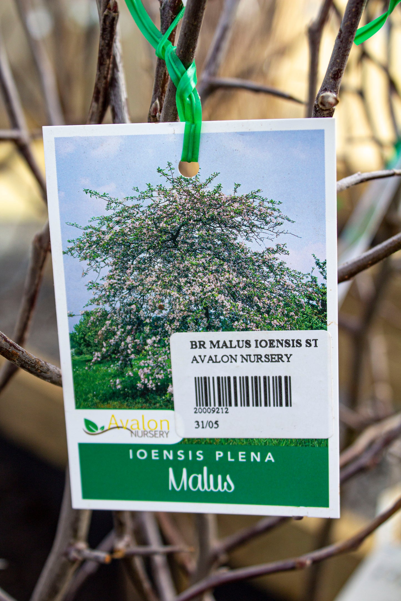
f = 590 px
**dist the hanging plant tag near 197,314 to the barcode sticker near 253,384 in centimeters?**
3.1 centimeters

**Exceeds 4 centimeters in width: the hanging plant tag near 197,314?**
Yes

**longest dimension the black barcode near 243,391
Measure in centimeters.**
3.3 centimeters

